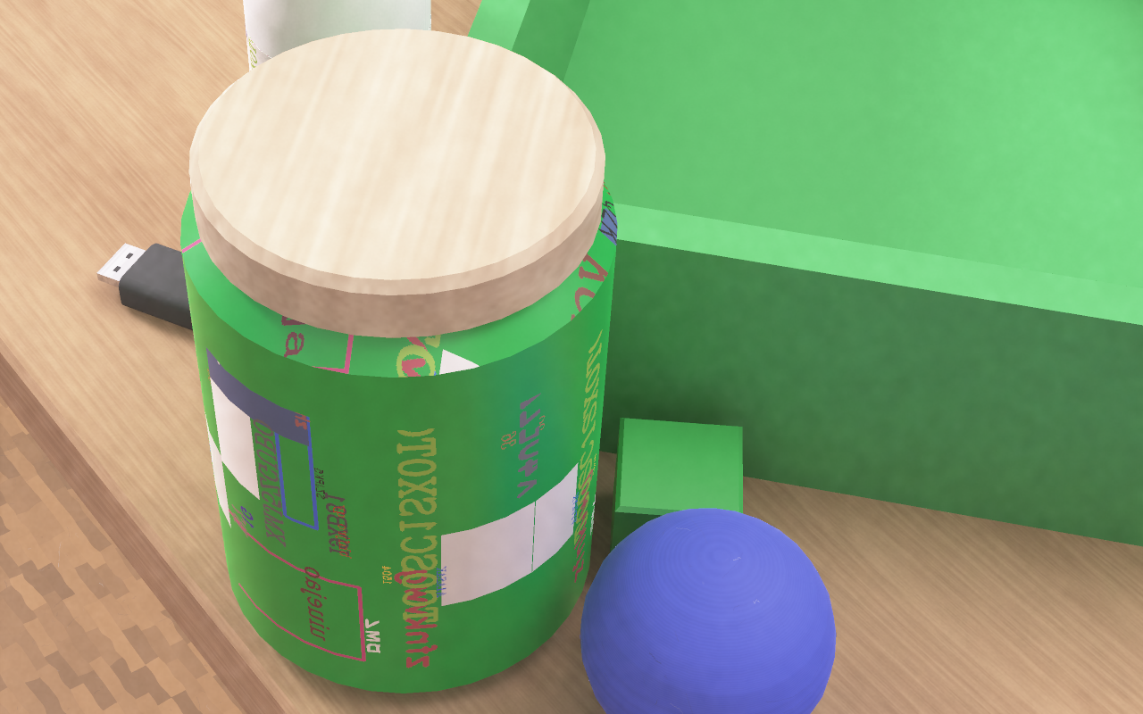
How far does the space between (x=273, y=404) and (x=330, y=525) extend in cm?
3.3

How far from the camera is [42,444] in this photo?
0.507m

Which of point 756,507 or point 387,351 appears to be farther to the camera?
point 756,507

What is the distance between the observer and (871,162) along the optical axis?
1.860 ft

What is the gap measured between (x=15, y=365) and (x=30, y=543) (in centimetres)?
81.4

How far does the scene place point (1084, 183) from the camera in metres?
0.565

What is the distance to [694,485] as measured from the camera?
435 millimetres

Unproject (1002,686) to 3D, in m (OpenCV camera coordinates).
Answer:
(0.103, 0.079, 0.435)

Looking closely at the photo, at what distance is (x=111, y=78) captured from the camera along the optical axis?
1.918 ft

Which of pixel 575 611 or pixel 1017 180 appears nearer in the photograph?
pixel 575 611

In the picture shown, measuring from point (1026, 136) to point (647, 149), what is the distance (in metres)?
0.122

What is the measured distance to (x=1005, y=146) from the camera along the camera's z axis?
22.66 inches

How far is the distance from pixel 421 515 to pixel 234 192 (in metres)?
0.077

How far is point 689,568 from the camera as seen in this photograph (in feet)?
1.262

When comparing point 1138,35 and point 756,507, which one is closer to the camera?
point 756,507

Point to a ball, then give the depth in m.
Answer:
(707, 620), 0.379 m

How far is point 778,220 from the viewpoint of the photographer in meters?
0.546

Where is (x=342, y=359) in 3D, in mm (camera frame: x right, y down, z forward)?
(-43, 0, 345)
